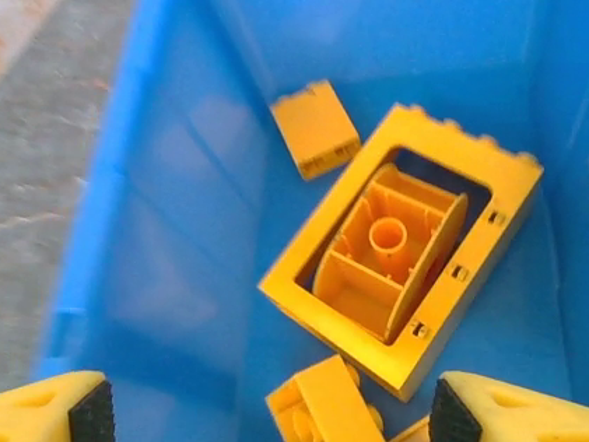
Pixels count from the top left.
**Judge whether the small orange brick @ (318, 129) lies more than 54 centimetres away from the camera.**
no

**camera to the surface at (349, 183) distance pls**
~21.8 centimetres

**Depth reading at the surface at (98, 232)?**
~14.7 centimetres

